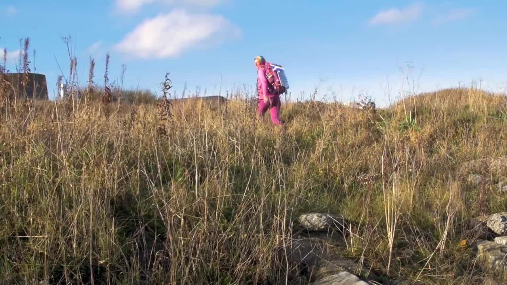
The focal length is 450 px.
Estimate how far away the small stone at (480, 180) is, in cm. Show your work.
Edge pixels: (467, 178), (489, 181)
True size ≈ 21.7 cm
Size in the image = √((489 - 467)² + (181 - 178)²) = 22 px
Depth = focal length × true size / size in the image = 450 × 21.7 / 22 = 443.9 cm
